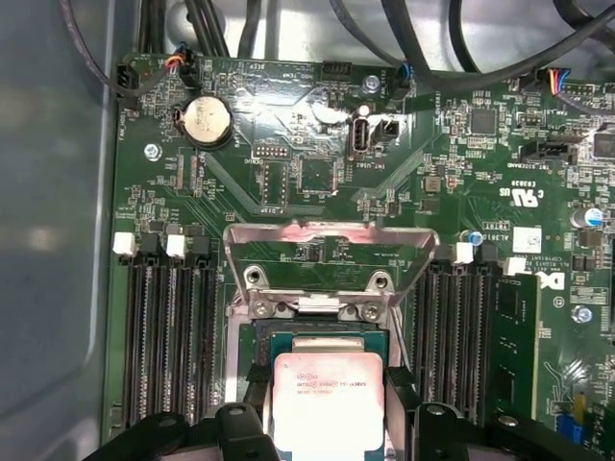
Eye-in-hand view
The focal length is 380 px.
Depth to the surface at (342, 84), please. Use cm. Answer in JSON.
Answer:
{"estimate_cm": 17.1}
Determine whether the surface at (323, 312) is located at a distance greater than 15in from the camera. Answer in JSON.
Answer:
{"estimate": false}
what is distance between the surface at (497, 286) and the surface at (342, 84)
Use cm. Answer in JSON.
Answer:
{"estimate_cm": 11.2}
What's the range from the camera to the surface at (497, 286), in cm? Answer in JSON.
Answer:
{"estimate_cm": 16.2}
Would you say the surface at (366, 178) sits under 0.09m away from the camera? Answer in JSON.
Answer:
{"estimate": false}
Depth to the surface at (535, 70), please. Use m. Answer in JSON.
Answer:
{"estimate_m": 0.164}
